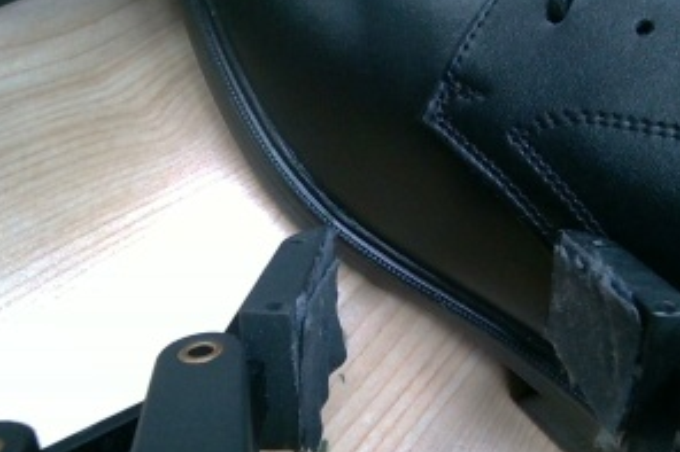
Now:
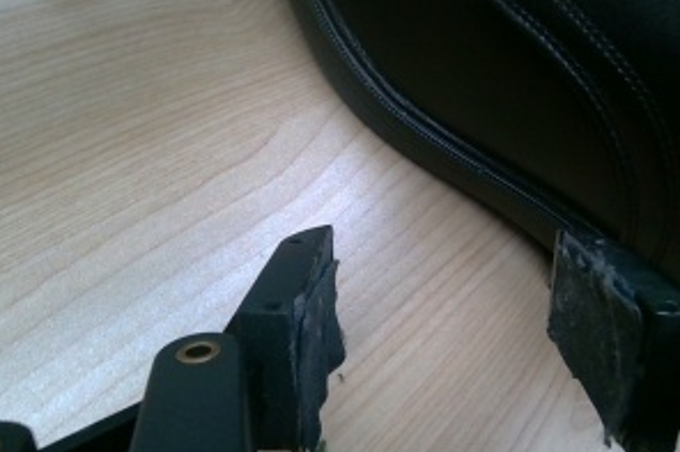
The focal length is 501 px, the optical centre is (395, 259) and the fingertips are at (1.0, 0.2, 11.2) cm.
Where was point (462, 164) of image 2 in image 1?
[417, 286]
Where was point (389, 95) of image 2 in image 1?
[332, 213]
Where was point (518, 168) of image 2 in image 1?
[475, 297]
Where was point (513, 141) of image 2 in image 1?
[469, 271]
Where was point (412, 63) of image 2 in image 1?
[355, 183]
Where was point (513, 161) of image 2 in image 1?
[470, 290]
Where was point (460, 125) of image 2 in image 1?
[412, 248]
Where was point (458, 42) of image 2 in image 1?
[404, 171]
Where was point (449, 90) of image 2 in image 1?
[398, 214]
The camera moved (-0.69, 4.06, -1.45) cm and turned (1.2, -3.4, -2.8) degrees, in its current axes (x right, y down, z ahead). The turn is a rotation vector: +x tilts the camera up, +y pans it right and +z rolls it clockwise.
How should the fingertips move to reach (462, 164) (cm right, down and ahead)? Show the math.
Match in image 1: (417, 286)
Lens distortion: small
Corrected for the turn = (417, 286) rotated by (-1.2, 3.4, 2.8) degrees = (445, 298)
Shift in y = 298 - 164 = 134 px
Pixels from centre = 298 - 259 = 39 px
Depth = (focal length * move down - pixels from centre * move ahead) / shift = (501 * 4.06 - 39 * (-1.45)) / 134 = (2034.06 - (-56.55)) / 134 = 2090.61 / 134 = 15.6 cm
Right of the camera = (x - centre x) * depth / focal length = (462 - 395) * 15.6 / 501 = 2.1 cm
Down from the camera = (y - centre y) * depth / focal length = (164 - 259) * 15.6 / 501 = -3.0 cm
From the fingertips = (right, down, depth) - fingertips = (2.1, -3.0, 15.6) - (1.0, 0.2, 11.2) = (1.1, -3.2, 4.4) cm
Between the fingers? no
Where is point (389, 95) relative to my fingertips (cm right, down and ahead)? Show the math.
Match in image 1: (332, 213)
Lens distortion: small
Corrected for the turn = (332, 213) rotated by (-1.2, 3.4, 2.8) degrees = (364, 222)
Shift in y = 222 - 95 = 127 px
Pixels from centre = 222 - 259 = -37 px
Depth = (focal length * move down - pixels from centre * move ahead) / shift = (501 * 4.06 - (-37) * (-1.45)) / 127 = (2034.06 - 53.65) / 127 = 1980.41 / 127 = 15.6 cm
Right of the camera = (x - centre x) * depth / focal length = (389 - 395) * 15.6 / 501 = -0.2 cm
Down from the camera = (y - centre y) * depth / focal length = (95 - 259) * 15.6 / 501 = -5.1 cm
From the fingertips = (right, down, depth) - fingertips = (-0.2, -5.1, 15.6) - (1.0, 0.2, 11.2) = (-1.2, -5.3, 4.4) cm
Between the fingers? no
